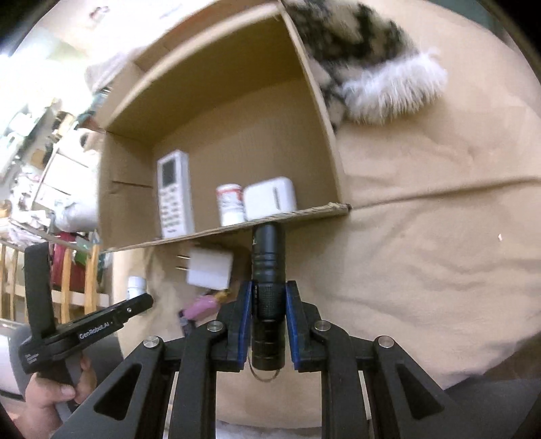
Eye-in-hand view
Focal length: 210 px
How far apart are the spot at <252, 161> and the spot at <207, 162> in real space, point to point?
Approximately 2.6 inches.
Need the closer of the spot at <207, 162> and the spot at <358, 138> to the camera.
The nearer one is the spot at <358, 138>.
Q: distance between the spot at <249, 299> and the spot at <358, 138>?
7.8 inches
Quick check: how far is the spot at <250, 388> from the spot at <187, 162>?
Somewhere around 11.3 inches.
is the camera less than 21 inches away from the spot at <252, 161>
yep
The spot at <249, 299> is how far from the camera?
It's about 4.0 inches away.
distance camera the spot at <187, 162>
It's about 10.3 inches away.
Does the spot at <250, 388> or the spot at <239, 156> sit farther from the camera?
The spot at <239, 156>, it's more distant.
